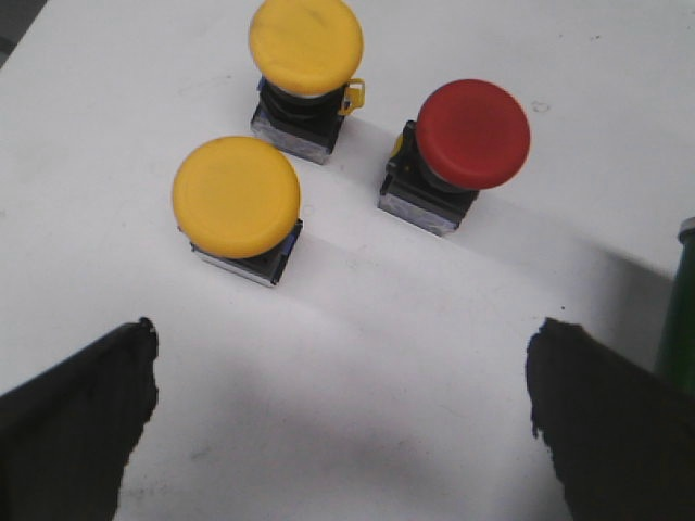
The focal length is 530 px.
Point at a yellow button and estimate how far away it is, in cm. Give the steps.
Pixel: (235, 198)
Opposite edges: (173, 197), (299, 197)
Size in the image = 299 - 173 = 126 px
Physical size ≈ 3.7 cm
Distance = focal length · physical size / size in the image = 530 · 3.7 / 126 = 15.6 cm
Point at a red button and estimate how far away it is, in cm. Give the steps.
Pixel: (471, 129)
Opposite edges: (416, 134), (529, 134)
Size in the image = 529 - 416 = 113 px
Physical size ≈ 3.8 cm
Distance = focal length · physical size / size in the image = 530 · 3.8 / 113 = 17.8 cm
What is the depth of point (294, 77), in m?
0.171
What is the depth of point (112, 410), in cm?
8.5
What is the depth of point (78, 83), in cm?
23.9
